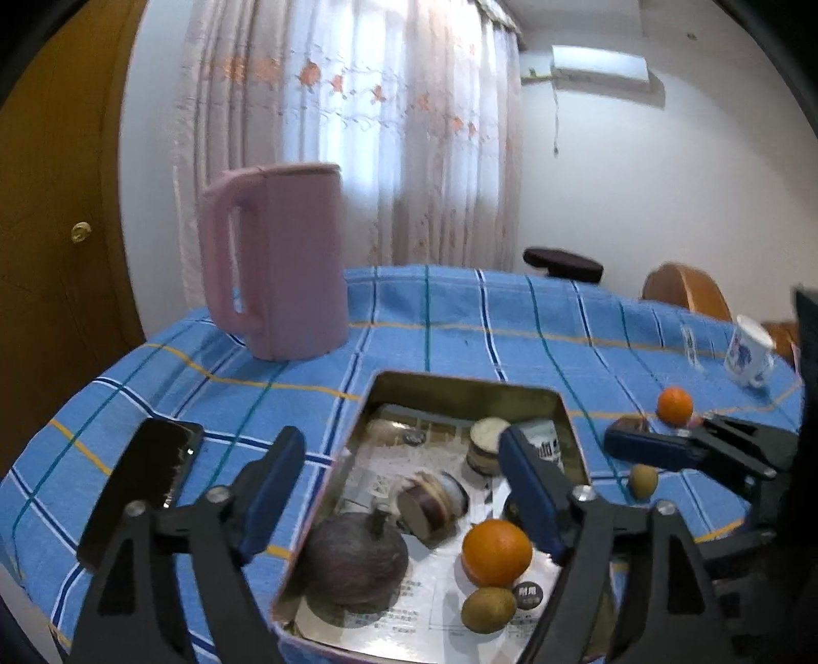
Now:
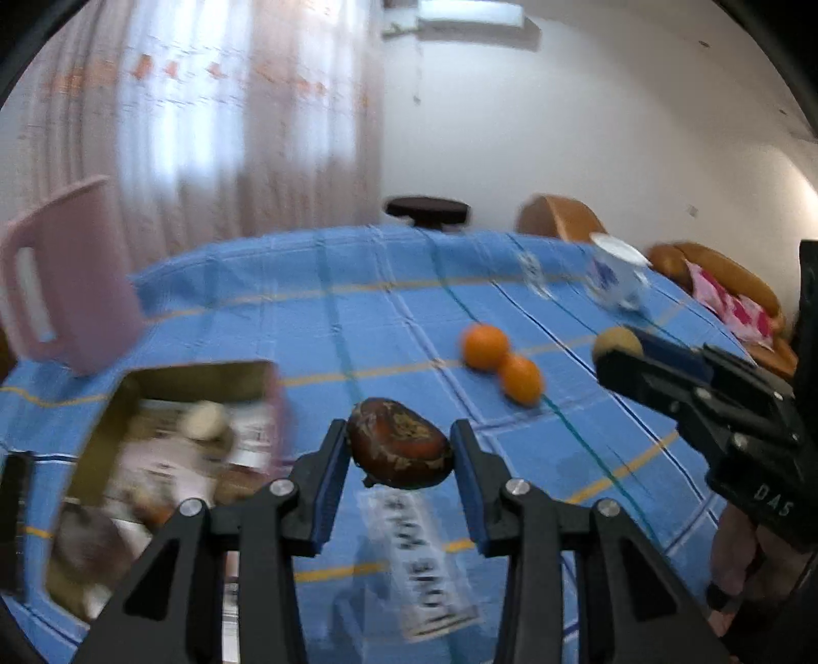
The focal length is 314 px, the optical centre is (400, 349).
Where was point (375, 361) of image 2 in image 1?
[600, 405]
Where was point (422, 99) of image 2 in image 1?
[559, 150]
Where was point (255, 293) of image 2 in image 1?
[474, 323]
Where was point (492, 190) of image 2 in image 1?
[622, 252]
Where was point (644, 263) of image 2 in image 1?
[772, 347]
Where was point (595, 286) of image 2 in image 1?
[734, 363]
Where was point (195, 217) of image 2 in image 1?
[351, 232]
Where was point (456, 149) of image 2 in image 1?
[592, 206]
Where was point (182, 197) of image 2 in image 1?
[342, 211]
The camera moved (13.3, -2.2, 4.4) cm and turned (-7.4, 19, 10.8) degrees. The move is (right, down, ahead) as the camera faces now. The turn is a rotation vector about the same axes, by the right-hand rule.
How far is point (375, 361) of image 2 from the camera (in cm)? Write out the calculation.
Same point in image 1: (600, 405)
Lens distortion: too large to triangulate
Depth by eye ≈ 28.3 cm
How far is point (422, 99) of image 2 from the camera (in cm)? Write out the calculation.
Same point in image 1: (559, 150)
Lens distortion: too large to triangulate
Depth by eye ≈ 188.6 cm
